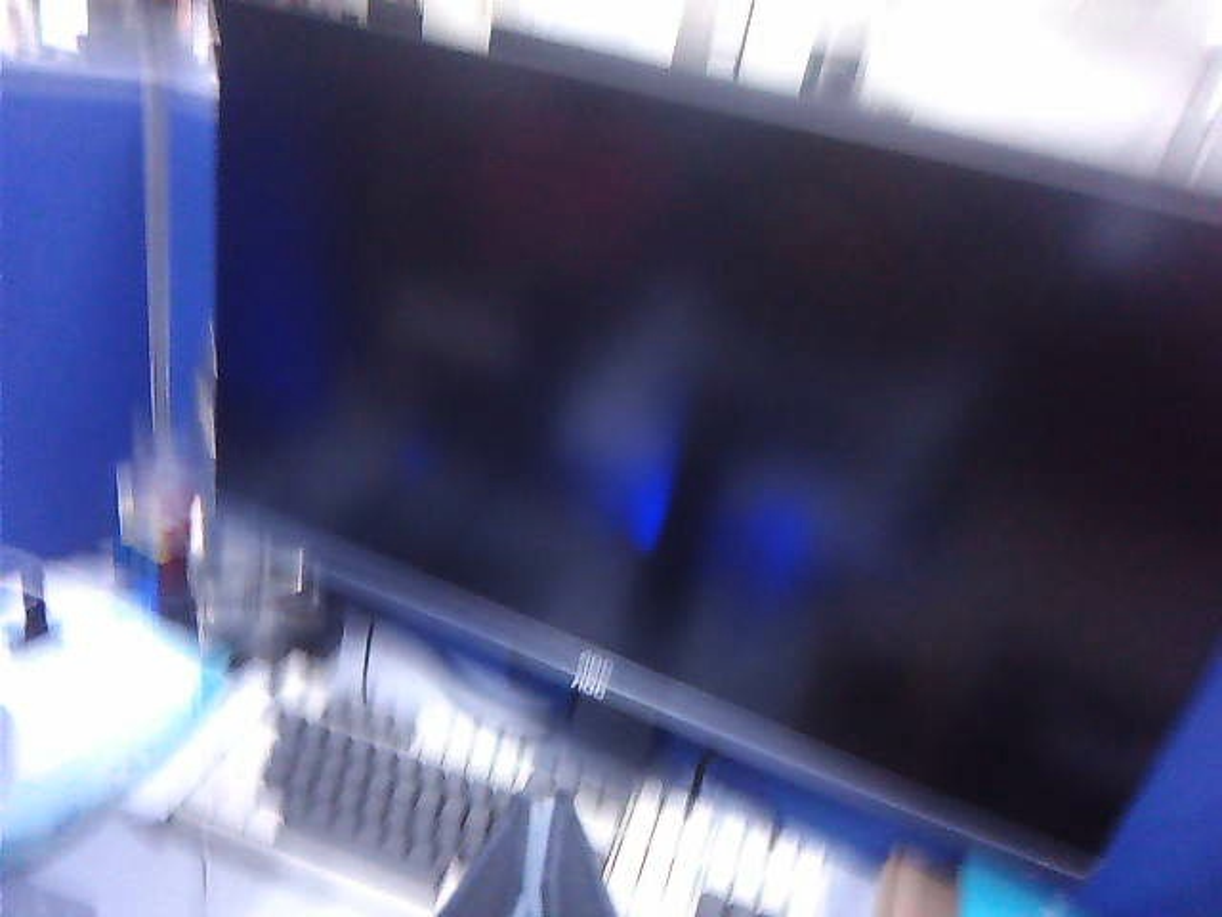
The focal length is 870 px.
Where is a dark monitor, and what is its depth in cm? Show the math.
Pixel: (688, 423)
Edges: (642, 665), (770, 118)
Size in pixels = sqrt((770 - 642)^2 + (665 - 118)^2) = 562 px
Actual size: about 32.7 cm
Depth = focal length * actual size / size in pixels = 870 * 32.7 / 562 = 50.6 cm
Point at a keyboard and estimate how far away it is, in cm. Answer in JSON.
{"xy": [384, 774], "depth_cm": 62.6}
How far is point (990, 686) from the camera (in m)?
0.47
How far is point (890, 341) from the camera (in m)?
0.43
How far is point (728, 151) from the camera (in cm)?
42.7
